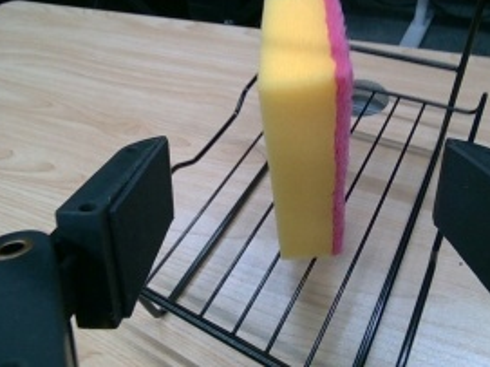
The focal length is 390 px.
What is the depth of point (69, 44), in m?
0.461
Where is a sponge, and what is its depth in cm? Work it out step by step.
Location: (306, 69)
Edge pixels: (263, 119), (349, 119)
Apparent size = 349 − 263 = 86 px
Real size ≈ 2.8 cm
Distance = focal length × real size / apparent size = 390 × 2.8 / 86 = 12.7 cm
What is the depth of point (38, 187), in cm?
30.2
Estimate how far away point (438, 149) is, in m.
0.275
